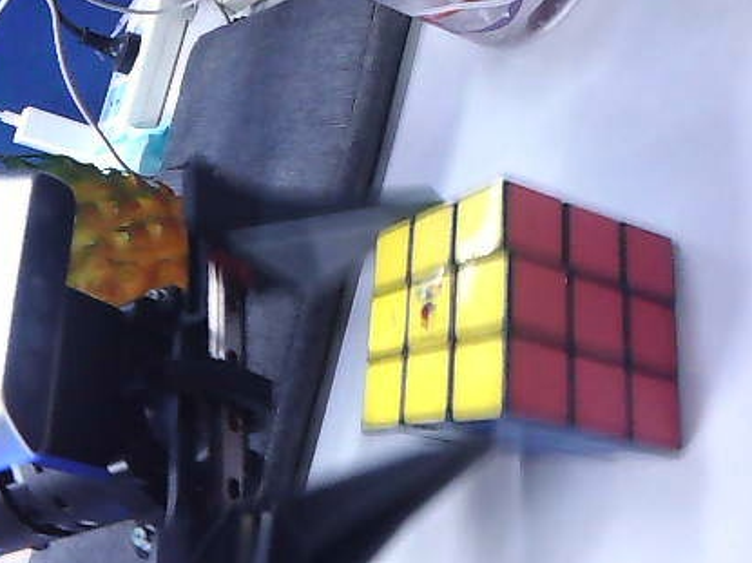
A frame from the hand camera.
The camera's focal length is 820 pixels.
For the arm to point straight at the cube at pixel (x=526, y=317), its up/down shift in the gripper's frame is 4cm down.
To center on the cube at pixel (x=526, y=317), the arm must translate right.
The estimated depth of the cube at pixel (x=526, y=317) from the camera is 19cm.
